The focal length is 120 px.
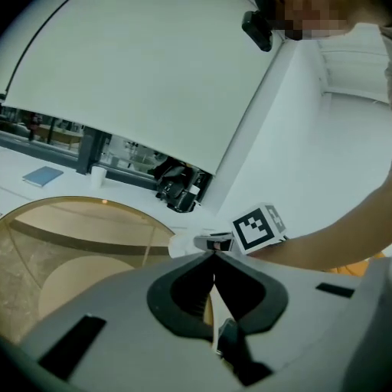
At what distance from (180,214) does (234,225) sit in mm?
586

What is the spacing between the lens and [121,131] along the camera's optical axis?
21.78 inches

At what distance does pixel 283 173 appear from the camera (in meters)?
1.023

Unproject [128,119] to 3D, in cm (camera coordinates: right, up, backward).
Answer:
(-38.6, 41.5, -54.0)

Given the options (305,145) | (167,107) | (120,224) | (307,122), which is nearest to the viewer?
(120,224)

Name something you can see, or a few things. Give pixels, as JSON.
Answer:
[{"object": "tissue", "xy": [177, 246]}]

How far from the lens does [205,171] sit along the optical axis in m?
0.898

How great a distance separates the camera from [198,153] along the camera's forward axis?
2.617ft

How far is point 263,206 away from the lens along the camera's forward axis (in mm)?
164

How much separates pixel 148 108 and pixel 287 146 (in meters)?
1.205

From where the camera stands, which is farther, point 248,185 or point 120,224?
point 248,185

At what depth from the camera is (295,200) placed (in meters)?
1.108

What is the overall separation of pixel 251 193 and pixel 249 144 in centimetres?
41.4

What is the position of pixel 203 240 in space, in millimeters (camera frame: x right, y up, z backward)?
(14, -96, -242)

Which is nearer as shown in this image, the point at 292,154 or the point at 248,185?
the point at 248,185

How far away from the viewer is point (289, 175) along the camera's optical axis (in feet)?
3.647

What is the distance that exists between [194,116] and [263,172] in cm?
69.7

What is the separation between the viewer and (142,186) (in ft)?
2.764
